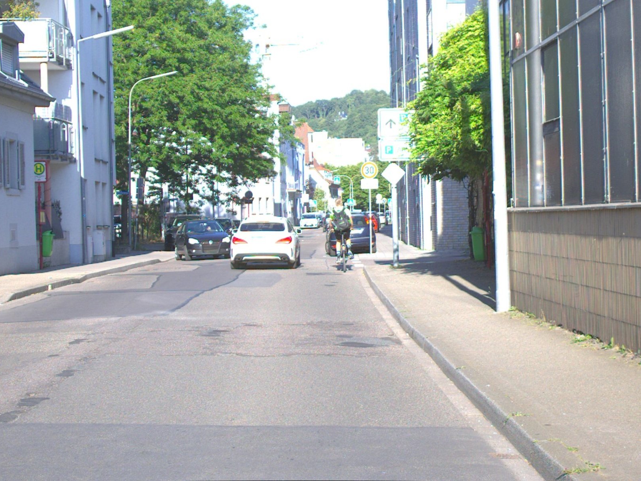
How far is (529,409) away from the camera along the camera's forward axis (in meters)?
10.1

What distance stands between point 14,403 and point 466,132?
12606 mm

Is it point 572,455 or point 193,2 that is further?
point 193,2

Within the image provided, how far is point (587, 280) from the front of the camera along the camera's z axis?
1442 centimetres

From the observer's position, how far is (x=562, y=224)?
1568 centimetres

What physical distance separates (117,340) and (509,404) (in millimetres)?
7758

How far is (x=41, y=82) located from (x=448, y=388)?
27.6 metres

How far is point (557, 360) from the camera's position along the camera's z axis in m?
13.0

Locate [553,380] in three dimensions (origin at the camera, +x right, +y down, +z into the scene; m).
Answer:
(1.96, 1.17, 11.60)

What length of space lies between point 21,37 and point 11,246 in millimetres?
5388

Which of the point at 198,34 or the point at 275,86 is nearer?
the point at 198,34

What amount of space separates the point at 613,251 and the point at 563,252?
8.15 feet

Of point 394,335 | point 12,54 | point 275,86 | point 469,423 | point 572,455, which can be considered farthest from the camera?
point 275,86

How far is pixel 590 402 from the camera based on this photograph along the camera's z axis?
10.3 m

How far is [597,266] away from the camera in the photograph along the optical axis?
45.8 feet

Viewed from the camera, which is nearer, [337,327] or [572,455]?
[572,455]

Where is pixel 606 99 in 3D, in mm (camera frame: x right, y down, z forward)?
(2857, -1398, 13767)

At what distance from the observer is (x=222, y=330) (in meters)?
18.4

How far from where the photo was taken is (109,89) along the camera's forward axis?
48.2 meters

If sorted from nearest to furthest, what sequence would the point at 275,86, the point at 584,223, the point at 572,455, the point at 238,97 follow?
1. the point at 572,455
2. the point at 584,223
3. the point at 238,97
4. the point at 275,86

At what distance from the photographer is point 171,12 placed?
72221mm

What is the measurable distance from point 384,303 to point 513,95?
13.9 ft

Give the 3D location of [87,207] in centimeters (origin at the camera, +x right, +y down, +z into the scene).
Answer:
(-740, -105, 4340)
